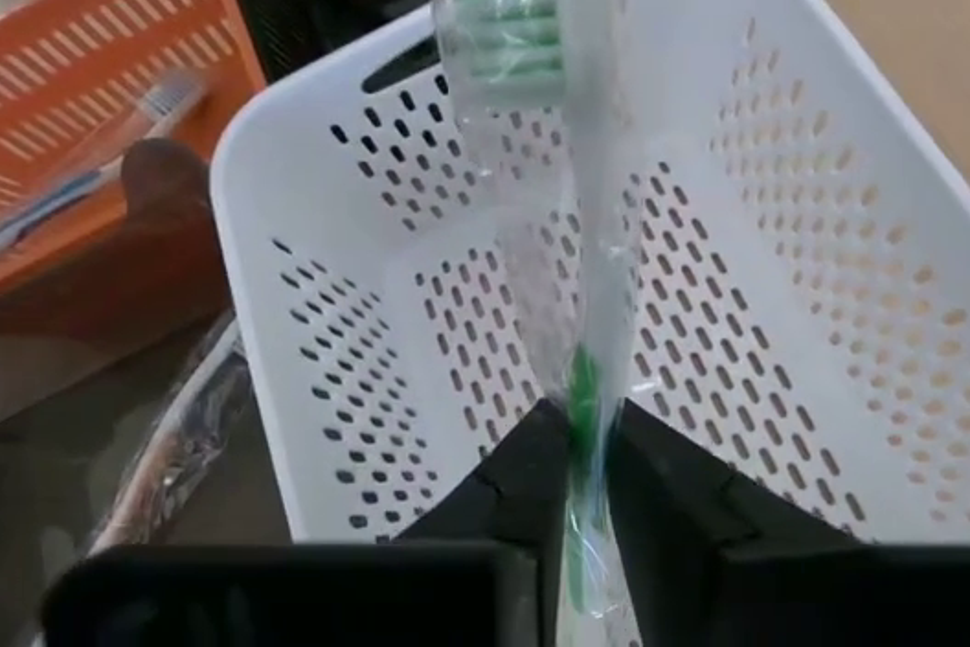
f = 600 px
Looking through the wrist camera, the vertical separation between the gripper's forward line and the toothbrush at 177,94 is 5.7 cm up.
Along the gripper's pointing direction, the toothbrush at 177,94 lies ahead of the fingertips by 17.1 cm.
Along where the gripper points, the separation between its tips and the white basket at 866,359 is 5.6 cm.
